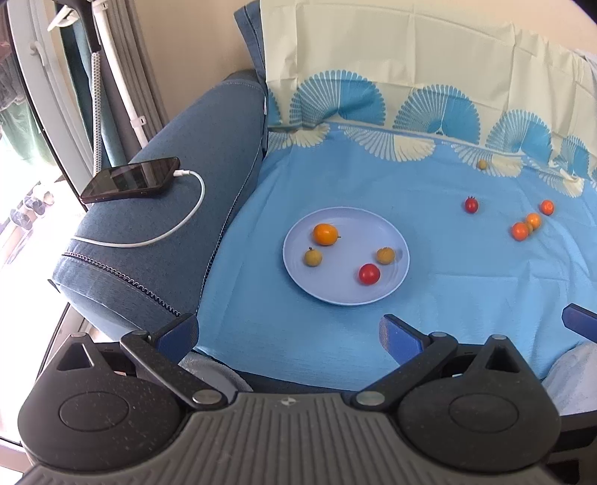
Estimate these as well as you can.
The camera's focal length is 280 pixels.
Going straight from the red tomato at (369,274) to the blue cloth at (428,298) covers 3.8 inches.
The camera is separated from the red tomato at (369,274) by 14.6 inches.
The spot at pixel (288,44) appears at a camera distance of 21.4 inches.
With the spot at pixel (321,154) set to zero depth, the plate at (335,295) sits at -9.3 inches.
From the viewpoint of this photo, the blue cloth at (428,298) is 14.2 inches away.
